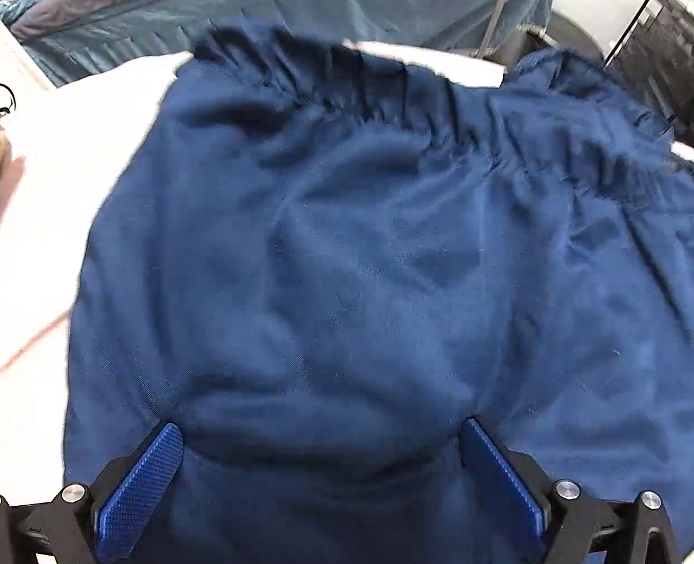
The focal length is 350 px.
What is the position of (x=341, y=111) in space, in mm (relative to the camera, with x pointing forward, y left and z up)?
(159, 1, 86)

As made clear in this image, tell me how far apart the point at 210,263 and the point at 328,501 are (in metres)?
0.09

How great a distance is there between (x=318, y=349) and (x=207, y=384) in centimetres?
4.0

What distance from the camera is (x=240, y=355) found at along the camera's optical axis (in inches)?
4.26

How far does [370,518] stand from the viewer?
93 millimetres

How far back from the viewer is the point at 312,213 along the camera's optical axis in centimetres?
13.1

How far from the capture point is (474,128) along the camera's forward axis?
157 mm

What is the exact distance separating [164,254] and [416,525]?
0.14m

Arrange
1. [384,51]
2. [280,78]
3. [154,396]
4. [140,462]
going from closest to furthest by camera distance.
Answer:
[140,462] → [154,396] → [280,78] → [384,51]

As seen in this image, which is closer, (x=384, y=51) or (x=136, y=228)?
(x=136, y=228)

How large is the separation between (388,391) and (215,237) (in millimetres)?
85

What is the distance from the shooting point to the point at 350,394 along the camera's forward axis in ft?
0.36

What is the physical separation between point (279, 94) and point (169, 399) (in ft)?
0.49

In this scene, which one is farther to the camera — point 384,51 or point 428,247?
point 384,51

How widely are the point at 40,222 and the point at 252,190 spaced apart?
20.9cm

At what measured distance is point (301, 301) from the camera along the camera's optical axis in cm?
11.9

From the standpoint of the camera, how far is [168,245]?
4.78 inches

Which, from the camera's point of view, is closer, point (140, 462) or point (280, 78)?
point (140, 462)

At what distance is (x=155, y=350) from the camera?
0.11 m

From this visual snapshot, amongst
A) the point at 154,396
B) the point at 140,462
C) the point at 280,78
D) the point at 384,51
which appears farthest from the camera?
the point at 384,51

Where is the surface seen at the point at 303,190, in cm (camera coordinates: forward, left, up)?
(13.5, 1.7, 3.7)

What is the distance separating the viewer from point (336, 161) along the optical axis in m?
0.14

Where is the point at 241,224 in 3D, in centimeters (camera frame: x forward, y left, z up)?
(12.9, 4.1, 2.3)
